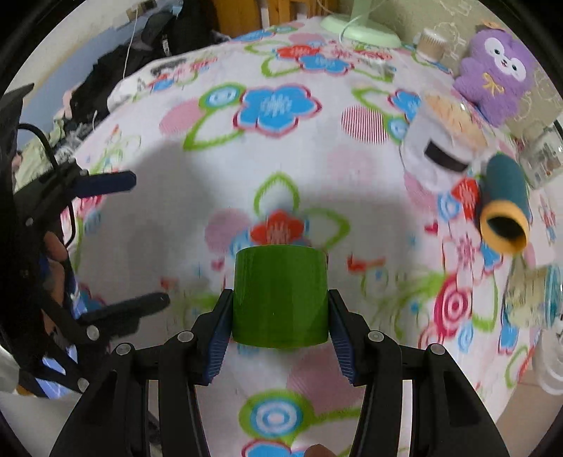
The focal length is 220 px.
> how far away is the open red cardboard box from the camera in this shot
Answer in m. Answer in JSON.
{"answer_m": null}
> What's the depth to point <303, 284>? Answer in m. Answer in JSON.
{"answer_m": 0.095}
> Give the pixel coordinates of the green cup. Answer in JSON.
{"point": [280, 299]}
> What's the distance from my viewpoint to point <367, 217>? Answer in m. Answer in JSON.
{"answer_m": 0.160}
